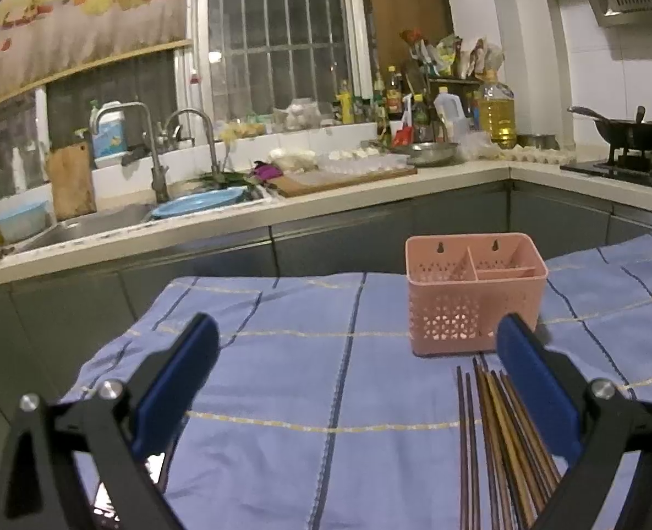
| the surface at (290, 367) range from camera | 0.399 m |
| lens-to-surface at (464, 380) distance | 0.342 m |
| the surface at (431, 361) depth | 0.381 m |
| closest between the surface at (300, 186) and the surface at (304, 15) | The surface at (300, 186) |
